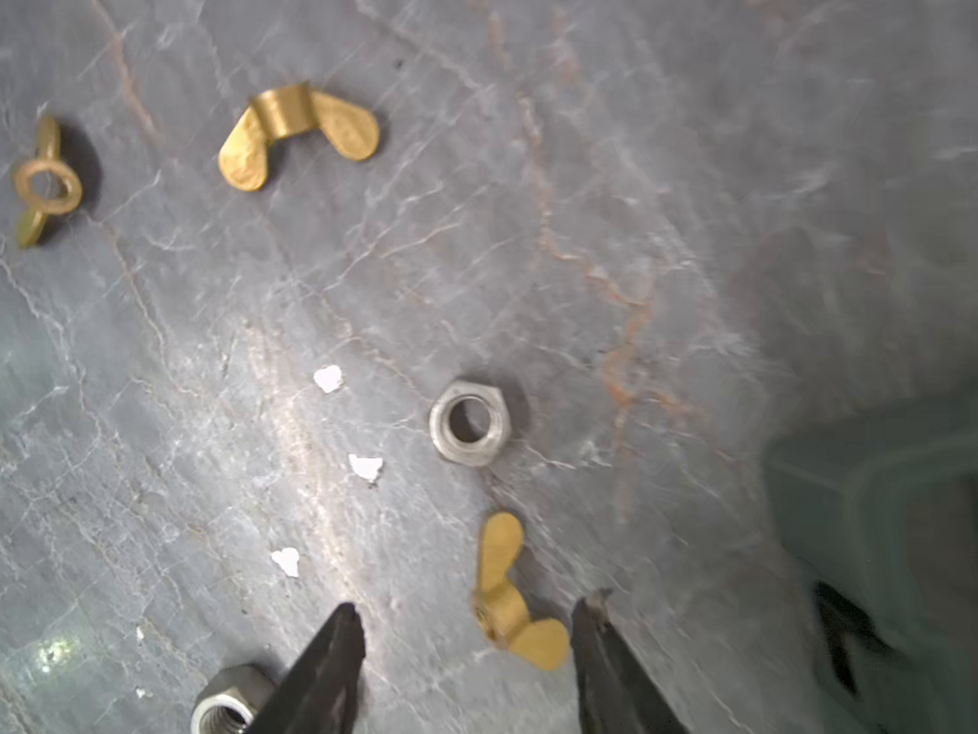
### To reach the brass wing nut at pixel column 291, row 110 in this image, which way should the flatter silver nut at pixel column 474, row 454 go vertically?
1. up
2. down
1.

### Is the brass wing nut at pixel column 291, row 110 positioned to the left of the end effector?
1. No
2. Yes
2.

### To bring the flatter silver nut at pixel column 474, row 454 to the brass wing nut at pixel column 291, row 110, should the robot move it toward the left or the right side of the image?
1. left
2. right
1.

